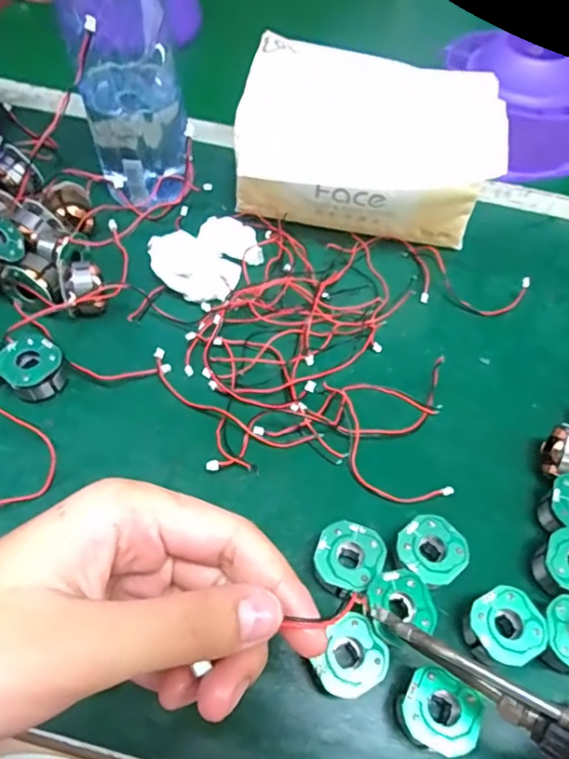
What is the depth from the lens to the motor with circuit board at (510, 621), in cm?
23.8
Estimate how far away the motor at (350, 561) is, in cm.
24.8
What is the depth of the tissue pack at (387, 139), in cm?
35.7
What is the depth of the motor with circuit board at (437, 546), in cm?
25.4
